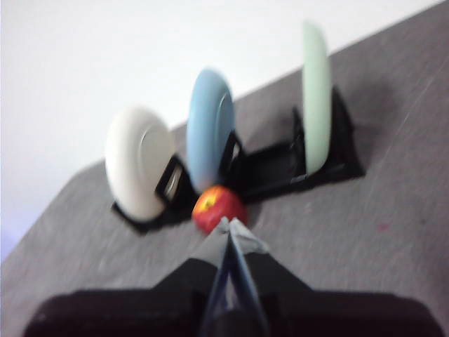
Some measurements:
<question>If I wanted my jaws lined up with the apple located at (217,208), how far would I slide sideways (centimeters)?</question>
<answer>1.6 cm left</answer>
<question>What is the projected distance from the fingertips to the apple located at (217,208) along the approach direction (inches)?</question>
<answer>approximately 9.7 in</answer>
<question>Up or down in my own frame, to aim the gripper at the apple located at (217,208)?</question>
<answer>down</answer>
